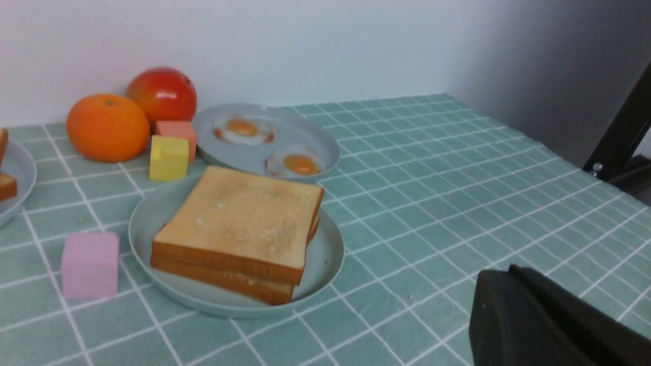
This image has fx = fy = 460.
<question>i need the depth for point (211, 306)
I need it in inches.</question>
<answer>approximately 13.2 in</answer>
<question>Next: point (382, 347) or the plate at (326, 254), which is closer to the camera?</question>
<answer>point (382, 347)</answer>
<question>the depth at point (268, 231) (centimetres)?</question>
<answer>approximately 37.6 cm</answer>
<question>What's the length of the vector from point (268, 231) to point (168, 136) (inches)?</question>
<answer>approximately 7.4 in</answer>
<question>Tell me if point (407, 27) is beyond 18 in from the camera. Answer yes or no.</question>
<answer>yes</answer>
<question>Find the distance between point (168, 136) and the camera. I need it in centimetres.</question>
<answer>approximately 48.7 cm</answer>
